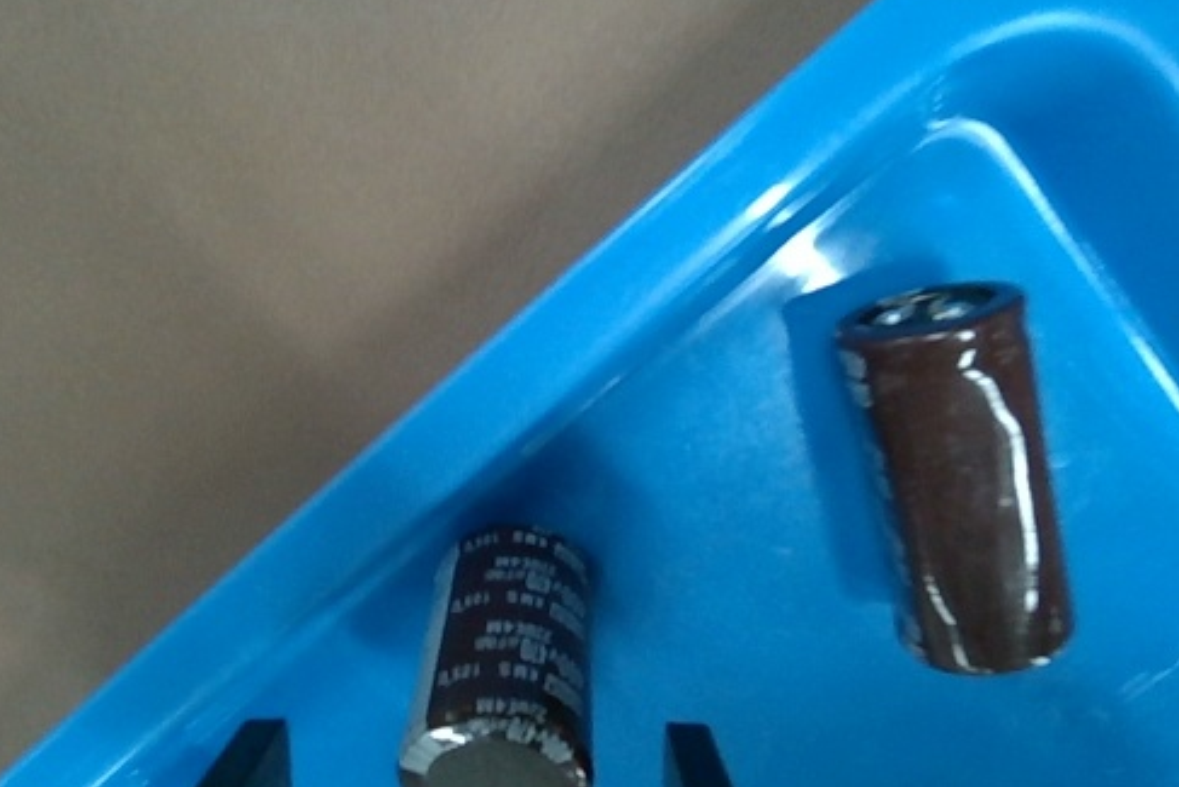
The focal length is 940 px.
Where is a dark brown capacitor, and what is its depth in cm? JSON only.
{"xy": [938, 359], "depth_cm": 14.0}
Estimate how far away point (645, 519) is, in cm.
17.7
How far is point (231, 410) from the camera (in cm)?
17.7
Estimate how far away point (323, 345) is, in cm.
17.3
